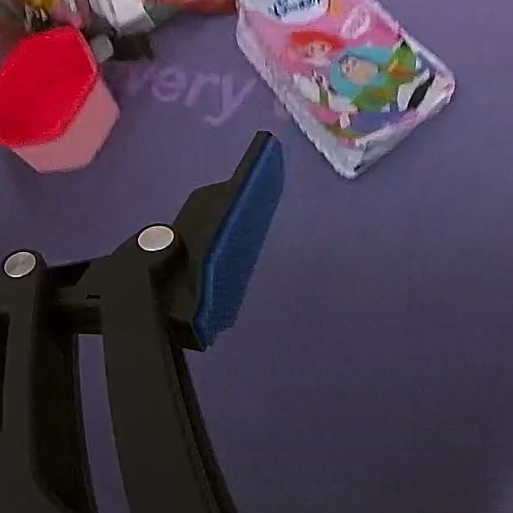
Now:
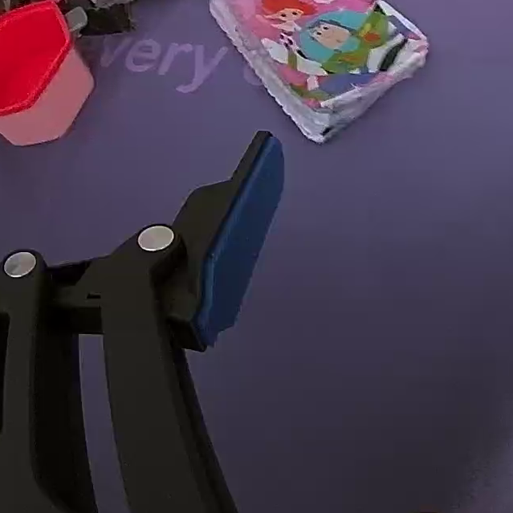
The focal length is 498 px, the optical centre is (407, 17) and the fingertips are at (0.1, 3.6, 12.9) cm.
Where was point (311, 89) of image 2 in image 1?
[343, 127]
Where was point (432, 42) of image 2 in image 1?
[458, 79]
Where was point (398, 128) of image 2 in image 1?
[427, 165]
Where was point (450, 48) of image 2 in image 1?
[474, 85]
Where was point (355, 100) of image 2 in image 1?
[386, 138]
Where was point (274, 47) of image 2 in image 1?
[305, 84]
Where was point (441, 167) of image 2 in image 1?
[467, 202]
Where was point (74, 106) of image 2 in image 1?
[99, 135]
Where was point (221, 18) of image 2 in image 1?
[249, 50]
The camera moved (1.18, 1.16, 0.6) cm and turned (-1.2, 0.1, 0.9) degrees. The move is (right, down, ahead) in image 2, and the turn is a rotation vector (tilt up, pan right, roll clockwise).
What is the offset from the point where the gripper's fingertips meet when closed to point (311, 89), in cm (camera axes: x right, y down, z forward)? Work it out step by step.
Match in image 1: (343, 127)
Lens distortion: small
With the camera's turn undone = (343, 127) rotated by (1.2, -0.1, -0.9) degrees = (344, 117)
Disparity in x = 344 - 311 = 33 px
Pixels from centre = 344 - 407 = -63 px
Depth = (focal length × move right - pixels from centre × move ahead) / disparity = (498 × 1.18 - (-63) × 0.6) / 33 = (587.64 - (-37.8)) / 33 = 625.44 / 33 = 19.0 cm
Right of the camera = (x - centre x) × depth / focal length = (311 - 407) × 19.0 / 498 = -3.7 cm
Down from the camera = (y - centre y) × depth / focal length = (89 - 17) × 19.0 / 498 = 2.7 cm
Offset = (right, down, depth) - fingertips = (-3.7, 2.7, 19.0) - (0.1, 3.6, 12.9) = (-3.8, -0.9, 6.1) cm
Between the fingers? no
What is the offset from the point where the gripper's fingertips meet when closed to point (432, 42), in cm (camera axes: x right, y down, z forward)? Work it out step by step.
Match in image 1: (458, 79)
Lens distortion: small
With the camera's turn undone = (458, 79) rotated by (1.2, -0.1, -0.9) degrees = (458, 68)
Disparity in x = 458 - 432 = 26 px
Pixels from centre = 458 - 407 = 51 px
Depth = (focal length × move right - pixels from centre × move ahead) / disparity = (498 × 1.18 - 51 × 0.6) / 26 = (587.64 - 30.6) / 26 = 557.04 / 26 = 21.4 cm
Right of the camera = (x - centre x) × depth / focal length = (432 - 407) × 21.4 / 498 = 1.1 cm
Down from the camera = (y - centre y) × depth / focal length = (42 - 17) × 21.4 / 498 = 1.1 cm
Offset = (right, down, depth) - fingertips = (1.1, 1.1, 21.4) - (0.1, 3.6, 12.9) = (1.0, -2.5, 8.5) cm
Between the fingers? no
